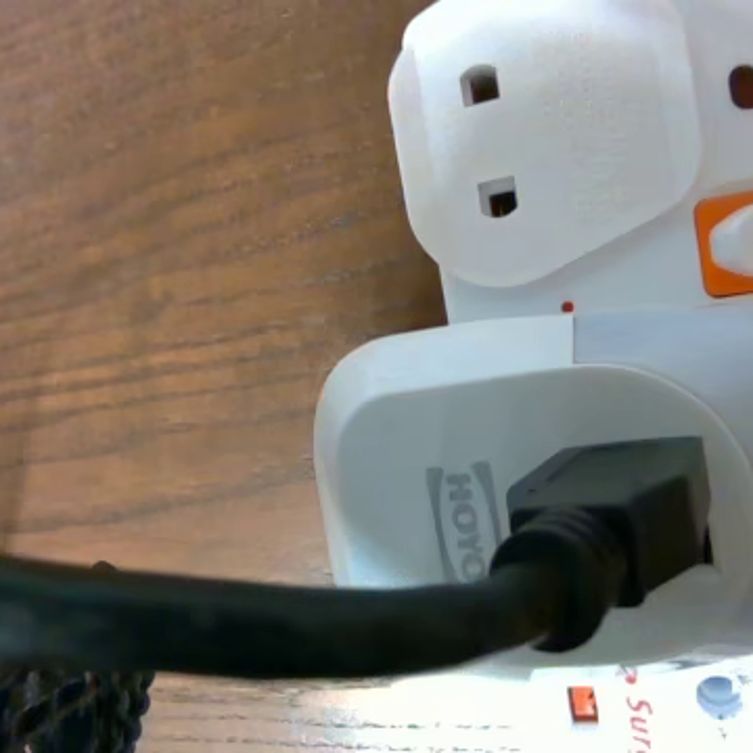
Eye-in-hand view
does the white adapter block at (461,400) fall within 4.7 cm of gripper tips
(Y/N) Y
